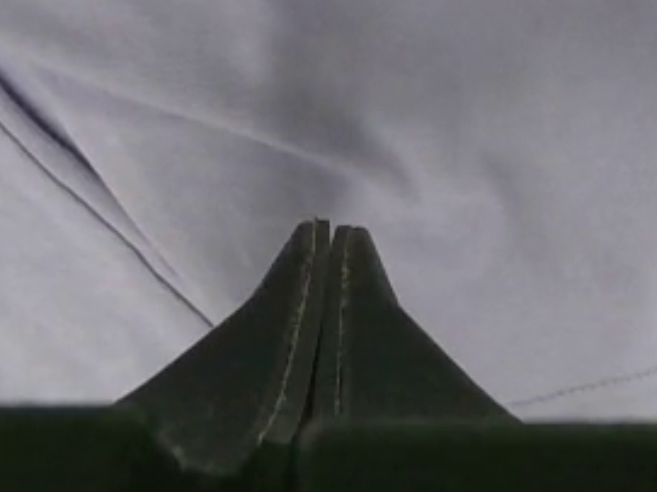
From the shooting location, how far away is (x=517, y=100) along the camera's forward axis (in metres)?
0.174

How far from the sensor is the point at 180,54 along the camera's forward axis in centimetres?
17.0

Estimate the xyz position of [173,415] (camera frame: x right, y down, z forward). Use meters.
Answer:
(-0.012, 0.013, 0.079)

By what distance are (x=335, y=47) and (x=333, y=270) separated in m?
0.059

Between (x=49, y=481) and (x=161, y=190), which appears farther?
(x=161, y=190)

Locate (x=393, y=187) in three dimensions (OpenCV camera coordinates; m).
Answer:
(0.013, -0.012, 0.190)

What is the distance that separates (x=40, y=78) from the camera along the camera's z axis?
178 mm

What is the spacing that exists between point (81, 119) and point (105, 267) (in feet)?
0.127

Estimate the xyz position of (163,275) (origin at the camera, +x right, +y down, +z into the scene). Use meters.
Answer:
(-0.035, 0.006, 0.208)

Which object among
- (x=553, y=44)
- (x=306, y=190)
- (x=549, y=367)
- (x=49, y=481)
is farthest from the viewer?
(x=549, y=367)

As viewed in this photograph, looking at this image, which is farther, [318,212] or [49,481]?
[318,212]

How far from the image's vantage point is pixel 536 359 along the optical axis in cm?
22.1

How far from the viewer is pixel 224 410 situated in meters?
0.081

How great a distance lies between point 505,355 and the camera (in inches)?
8.67

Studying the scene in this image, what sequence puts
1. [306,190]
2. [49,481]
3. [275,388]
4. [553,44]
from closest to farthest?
[49,481] < [275,388] < [553,44] < [306,190]

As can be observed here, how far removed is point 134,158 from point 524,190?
3.04 inches

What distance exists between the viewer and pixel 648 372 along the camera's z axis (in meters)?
0.220

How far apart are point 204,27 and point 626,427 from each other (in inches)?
5.64

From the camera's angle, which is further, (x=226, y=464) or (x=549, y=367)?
(x=549, y=367)

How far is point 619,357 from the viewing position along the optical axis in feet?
0.716

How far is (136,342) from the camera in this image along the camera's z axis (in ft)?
0.740

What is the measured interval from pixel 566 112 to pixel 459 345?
6.6 centimetres
